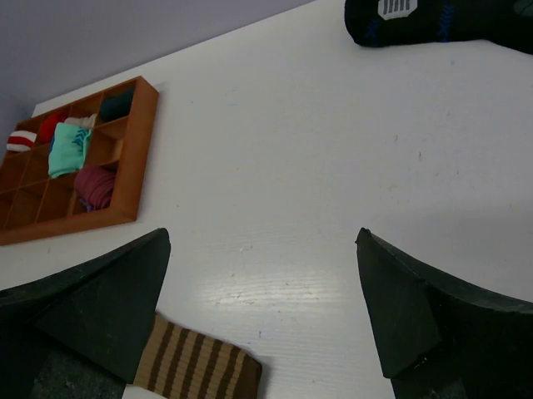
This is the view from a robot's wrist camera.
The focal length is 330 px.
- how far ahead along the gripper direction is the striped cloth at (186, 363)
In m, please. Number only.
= 0.013
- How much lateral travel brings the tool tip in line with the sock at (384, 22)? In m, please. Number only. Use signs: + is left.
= -0.152
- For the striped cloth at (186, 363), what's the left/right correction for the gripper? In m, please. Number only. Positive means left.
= 0.098
